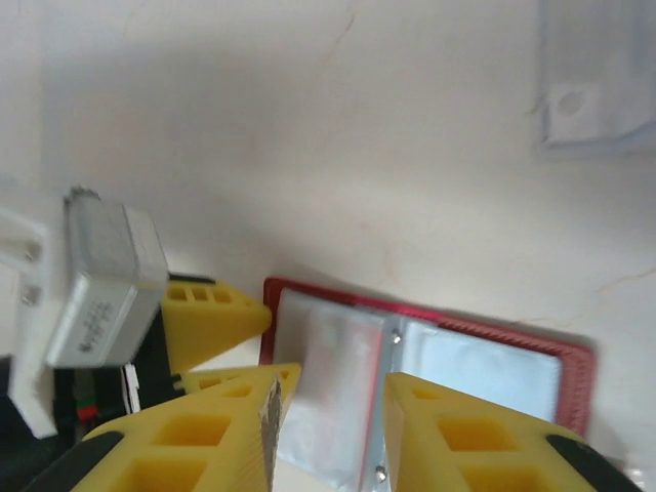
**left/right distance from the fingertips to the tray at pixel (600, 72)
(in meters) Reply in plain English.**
0.095 m to the right, more or less.

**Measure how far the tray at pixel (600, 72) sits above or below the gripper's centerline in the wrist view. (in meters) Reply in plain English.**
Around 0.064 m up, I think.

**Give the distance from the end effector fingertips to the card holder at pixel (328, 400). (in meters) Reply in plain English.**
I'd put it at 0.133 m.

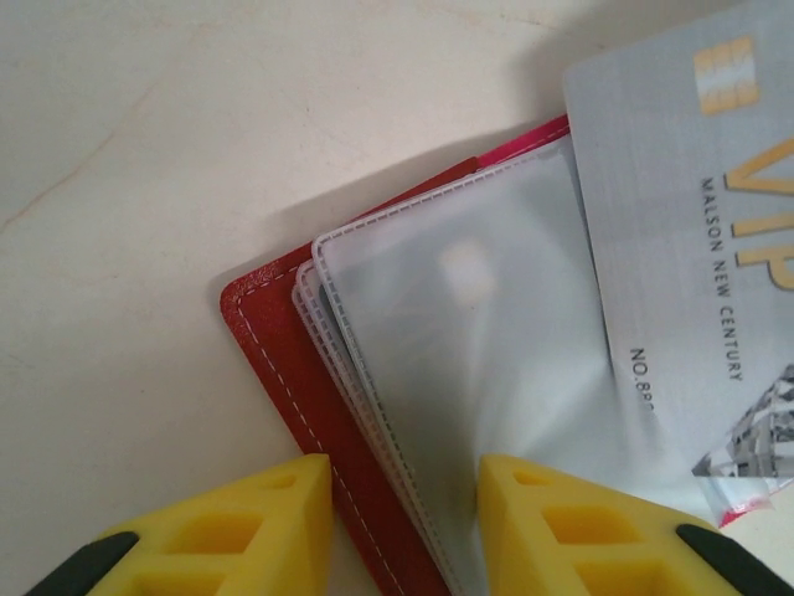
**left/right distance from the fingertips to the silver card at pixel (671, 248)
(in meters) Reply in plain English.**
0.049 m to the right, more or less.

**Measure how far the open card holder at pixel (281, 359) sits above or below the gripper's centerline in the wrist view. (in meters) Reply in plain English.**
Around 0.022 m up, I think.

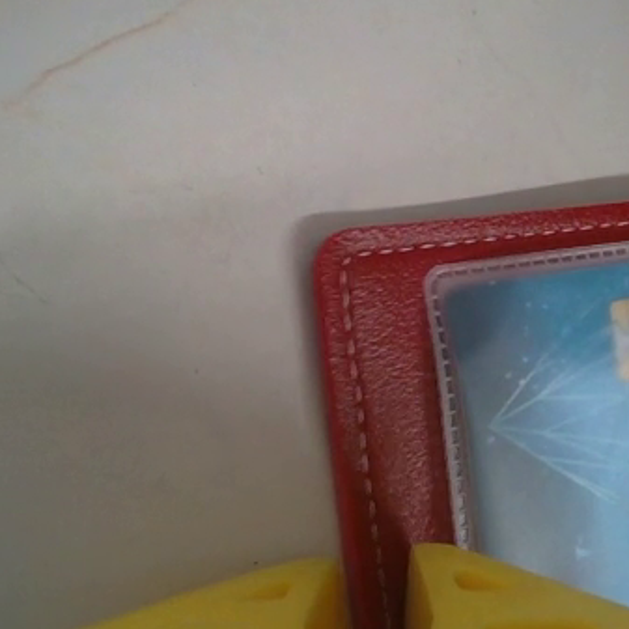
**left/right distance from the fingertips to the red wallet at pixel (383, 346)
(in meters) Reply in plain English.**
0.002 m to the right, more or less.

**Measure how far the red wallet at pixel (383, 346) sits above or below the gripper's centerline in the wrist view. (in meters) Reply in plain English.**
Around 0.028 m up, I think.

